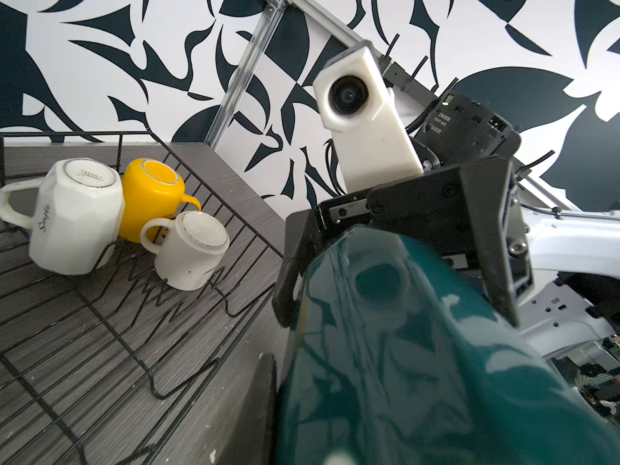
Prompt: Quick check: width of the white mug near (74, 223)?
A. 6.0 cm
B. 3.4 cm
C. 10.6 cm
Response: C

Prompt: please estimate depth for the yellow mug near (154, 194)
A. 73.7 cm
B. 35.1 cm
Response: B

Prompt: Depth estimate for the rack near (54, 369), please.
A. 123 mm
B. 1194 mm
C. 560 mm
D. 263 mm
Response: D

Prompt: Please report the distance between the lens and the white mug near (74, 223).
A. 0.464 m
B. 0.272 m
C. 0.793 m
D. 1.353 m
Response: B

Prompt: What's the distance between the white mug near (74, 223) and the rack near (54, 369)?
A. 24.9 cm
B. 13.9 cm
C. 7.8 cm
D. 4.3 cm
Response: B

